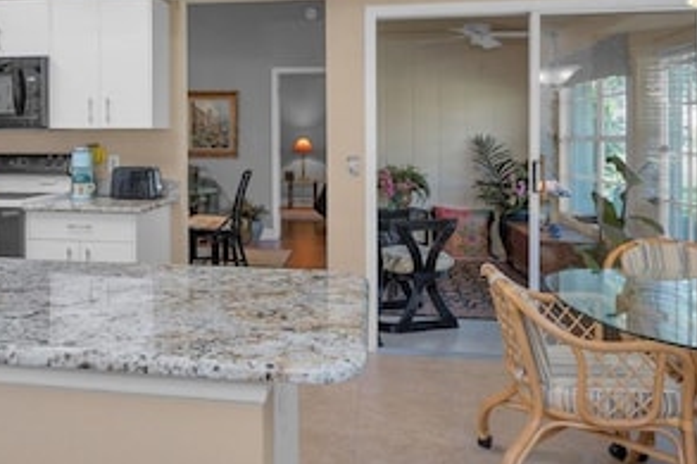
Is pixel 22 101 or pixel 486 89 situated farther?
pixel 486 89

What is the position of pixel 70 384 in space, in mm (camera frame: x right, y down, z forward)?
(-513, 280, 1390)

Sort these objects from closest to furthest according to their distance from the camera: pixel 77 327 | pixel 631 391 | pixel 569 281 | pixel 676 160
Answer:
pixel 77 327
pixel 631 391
pixel 569 281
pixel 676 160

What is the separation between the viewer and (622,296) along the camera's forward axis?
9.63 ft

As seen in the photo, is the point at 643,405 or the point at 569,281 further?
the point at 569,281

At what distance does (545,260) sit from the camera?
4.88 metres

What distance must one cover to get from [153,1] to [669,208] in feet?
10.5

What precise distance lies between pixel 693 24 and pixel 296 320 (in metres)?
3.89

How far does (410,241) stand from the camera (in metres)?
4.94

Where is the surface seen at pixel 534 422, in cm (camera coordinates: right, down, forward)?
(58, 61, 269)

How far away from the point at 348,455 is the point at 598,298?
1.11 meters

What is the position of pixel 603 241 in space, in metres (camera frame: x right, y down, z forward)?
(1.45, 0.04, 4.82)

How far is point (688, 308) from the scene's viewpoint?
2.76m

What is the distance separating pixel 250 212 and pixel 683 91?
497cm

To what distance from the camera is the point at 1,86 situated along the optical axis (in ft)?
13.4

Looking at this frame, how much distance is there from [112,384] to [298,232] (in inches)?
314

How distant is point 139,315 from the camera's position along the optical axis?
158 cm

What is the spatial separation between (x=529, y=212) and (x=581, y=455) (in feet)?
6.04

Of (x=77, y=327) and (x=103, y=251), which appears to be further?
(x=103, y=251)

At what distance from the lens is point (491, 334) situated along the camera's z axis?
17.0 ft

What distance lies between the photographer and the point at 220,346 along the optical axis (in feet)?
4.46

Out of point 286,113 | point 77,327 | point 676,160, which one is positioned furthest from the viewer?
point 286,113

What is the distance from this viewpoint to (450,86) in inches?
207
